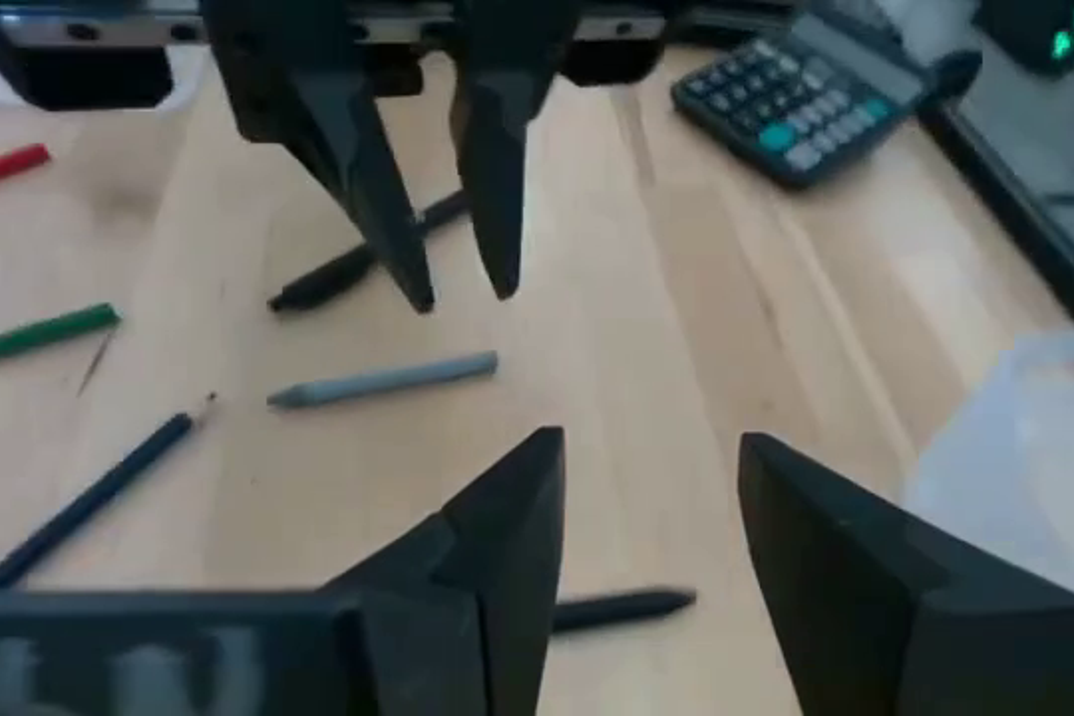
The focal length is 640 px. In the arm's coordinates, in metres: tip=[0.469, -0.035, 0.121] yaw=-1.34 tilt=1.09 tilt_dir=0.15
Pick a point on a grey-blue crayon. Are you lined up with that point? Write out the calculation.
Grey-blue crayon: pixel (315, 394)
Going straight down, the gripper lands at: (570, 675)
Error right in the picture ≈ -0.104 m
Error up in the picture ≈ 0.095 m
Picture right, in the arm's axes = (cos(yaw), sin(yaw)) = (cos(-1.34), sin(-1.34)) = (0.229, -0.973)
Picture up, in the arm's axes = (-sin(yaw), cos(yaw)) = (0.973, 0.229)
Move = error right × picture right + error up × picture up = -0.104 × (0.229, -0.973) + 0.095 × (0.973, 0.229) = (0.069, 0.123) m
Target = tip + move = (0.469, -0.035) + (0.069, 0.123) = (0.538, 0.088) m
Distance to move = √(0.069² + 0.123²) = 0.141 m
Lined up (within 0.02 m)? 0.141 ≥ 0.02, so no
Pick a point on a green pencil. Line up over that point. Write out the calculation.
Green pencil: pixel (90, 319)
Going straight down, the gripper lands at: (570, 675)
Error right in the picture ≈ -0.196 m
Error up in the picture ≈ 0.118 m
Picture right, in the arm's axes = (cos(yaw), sin(yaw)) = (cos(-1.34), sin(-1.34)) = (0.229, -0.973)
Picture up, in the arm's axes = (-sin(yaw), cos(yaw)) = (0.973, 0.229)
Move = error right × picture right + error up × picture up = -0.196 × (0.229, -0.973) + 0.118 × (0.973, 0.229) = (0.070, 0.218) m
Target = tip + move = (0.469, -0.035) + (0.070, 0.218) = (0.539, 0.183) m
Distance to move = √(0.070² + 0.218²) = 0.229 m
Lined up before moving (within 0.02 m)? 0.229 ≥ 0.02, so no
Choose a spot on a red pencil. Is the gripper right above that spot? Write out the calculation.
Red pencil: pixel (28, 158)
Going straight down, the gripper lands at: (570, 675)
Error right in the picture ≈ -0.267 m
Error up in the picture ≈ 0.211 m
Picture right, in the arm's axes = (cos(yaw), sin(yaw)) = (cos(-1.34), sin(-1.34)) = (0.229, -0.973)
Picture up, in the arm's axes = (-sin(yaw), cos(yaw)) = (0.973, 0.229)
Move = error right × picture right + error up × picture up = -0.267 × (0.229, -0.973) + 0.211 × (0.973, 0.229) = (0.144, 0.308) m
Target = tip + move = (0.469, -0.035) + (0.144, 0.308) = (0.613, 0.273) m
Distance to move = √(0.144² + 0.308²) = 0.340 m
Lined up (within 0.02 m)? 0.340 ≥ 0.02, so no
